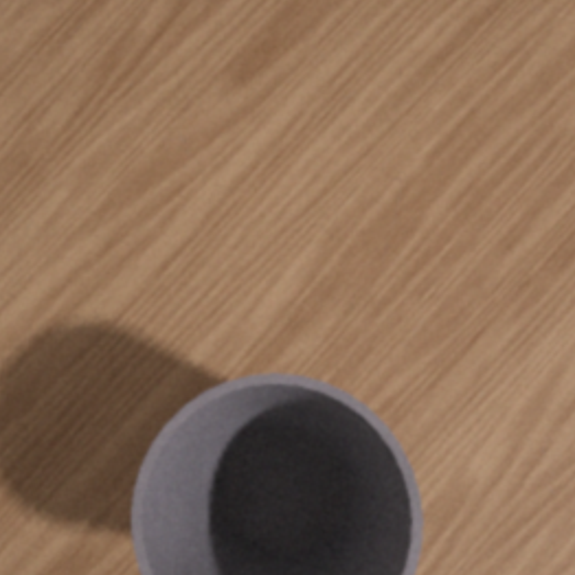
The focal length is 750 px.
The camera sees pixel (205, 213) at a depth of 336 millimeters.
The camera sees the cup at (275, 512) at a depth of 307 millimeters.
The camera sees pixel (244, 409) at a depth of 249 millimeters.
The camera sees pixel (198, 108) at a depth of 345 millimeters.
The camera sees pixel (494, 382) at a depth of 319 millimeters.
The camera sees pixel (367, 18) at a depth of 351 millimeters.
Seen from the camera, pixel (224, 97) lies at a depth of 346 millimeters.
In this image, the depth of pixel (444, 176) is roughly 336 millimeters.
